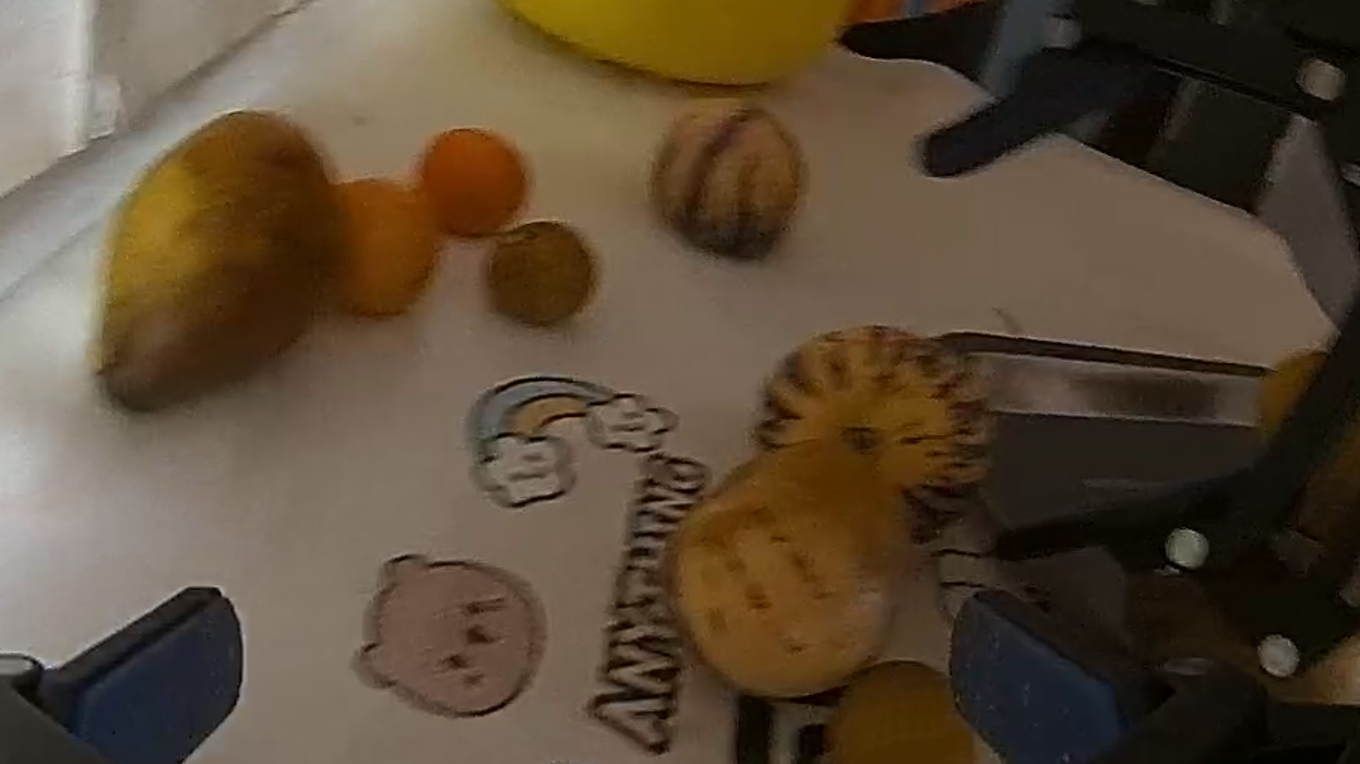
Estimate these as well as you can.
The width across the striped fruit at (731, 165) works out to 0.05 metres.
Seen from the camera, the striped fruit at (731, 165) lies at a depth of 0.34 metres.
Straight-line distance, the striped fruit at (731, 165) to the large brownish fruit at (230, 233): 0.17 metres.
